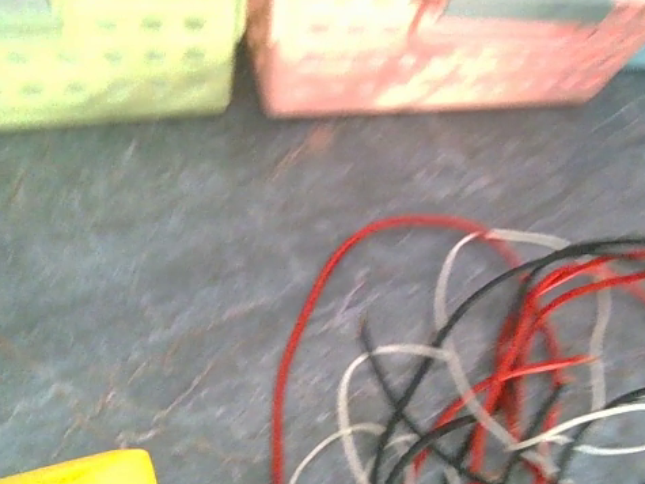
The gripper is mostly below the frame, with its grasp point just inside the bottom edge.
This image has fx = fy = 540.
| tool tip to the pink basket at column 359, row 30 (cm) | 17.4 |
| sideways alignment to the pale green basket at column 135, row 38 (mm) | left by 95 |
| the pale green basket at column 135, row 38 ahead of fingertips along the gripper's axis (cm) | 13.6 |
